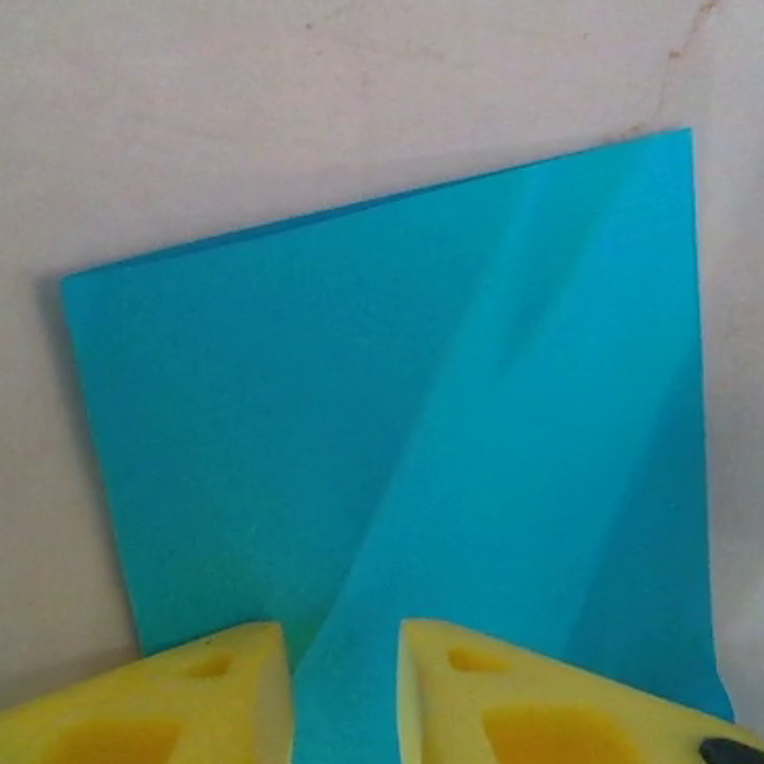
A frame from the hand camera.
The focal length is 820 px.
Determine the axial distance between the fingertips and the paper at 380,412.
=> 1.5 centimetres
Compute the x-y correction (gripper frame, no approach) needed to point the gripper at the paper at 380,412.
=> right 0.6 centimetres, then up 2.4 centimetres
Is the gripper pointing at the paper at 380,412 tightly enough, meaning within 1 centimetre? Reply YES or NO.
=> NO
